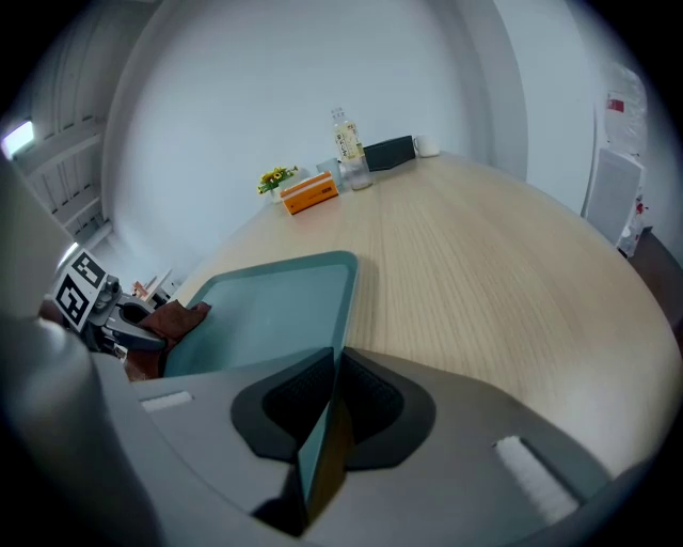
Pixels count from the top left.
Question: Could you estimate how far the spot at pixel (197, 250) is from the camera? Report lengths in millimetres. A rough figure will do. Reply in plain English.
Answer: It's 1366 millimetres away.

Question: Can you tell me whether the spot at pixel (265, 174) or the spot at pixel (320, 347) is closer to the camera? Reply in plain English.
Answer: I'd say the spot at pixel (320, 347).

Question: How far is the spot at pixel (339, 260) from me, looking through this camera? Report lengths in millimetres. A rough figure will do. Reply in plain English.
Answer: Somewhere near 194 millimetres.

Question: If I'm looking through this camera, how far away is the spot at pixel (317, 283)? Report lengths in millimetres. A rough figure will do. Reply in plain English.
Answer: About 176 millimetres from the camera.

